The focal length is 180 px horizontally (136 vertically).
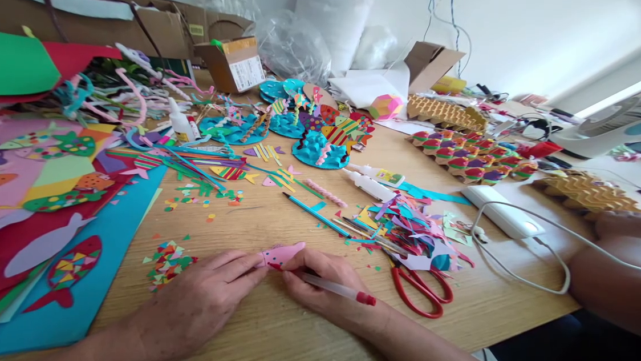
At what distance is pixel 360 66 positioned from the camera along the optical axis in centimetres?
84.9

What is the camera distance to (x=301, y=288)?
16.7 centimetres

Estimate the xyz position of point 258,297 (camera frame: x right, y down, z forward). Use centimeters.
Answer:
(-7.1, 17.5, 18.4)

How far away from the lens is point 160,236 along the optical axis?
0.634 feet

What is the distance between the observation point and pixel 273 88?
540mm

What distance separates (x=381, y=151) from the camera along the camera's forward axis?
52.3cm

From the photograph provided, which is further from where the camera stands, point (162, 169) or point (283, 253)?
point (162, 169)

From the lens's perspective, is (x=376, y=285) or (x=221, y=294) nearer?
(x=221, y=294)

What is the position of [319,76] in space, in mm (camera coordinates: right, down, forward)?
(-13, -492, 669)

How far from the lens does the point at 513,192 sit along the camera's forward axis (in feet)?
1.80

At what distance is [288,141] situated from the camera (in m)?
0.42

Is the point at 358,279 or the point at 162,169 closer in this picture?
the point at 358,279

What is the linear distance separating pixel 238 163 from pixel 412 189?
1.185 ft

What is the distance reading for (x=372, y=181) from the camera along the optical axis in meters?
0.35

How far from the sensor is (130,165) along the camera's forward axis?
0.24 m

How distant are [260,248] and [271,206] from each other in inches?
3.29

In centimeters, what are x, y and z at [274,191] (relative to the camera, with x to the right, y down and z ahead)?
(-8.2, 2.6, 29.7)

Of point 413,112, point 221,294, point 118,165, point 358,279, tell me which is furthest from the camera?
point 413,112

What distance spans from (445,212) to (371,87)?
0.62 m

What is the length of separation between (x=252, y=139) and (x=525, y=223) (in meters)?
0.58

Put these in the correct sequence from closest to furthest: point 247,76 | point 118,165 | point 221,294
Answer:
1. point 221,294
2. point 118,165
3. point 247,76

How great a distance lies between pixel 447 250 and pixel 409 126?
0.55 metres

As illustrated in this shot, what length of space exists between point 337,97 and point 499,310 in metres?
0.76
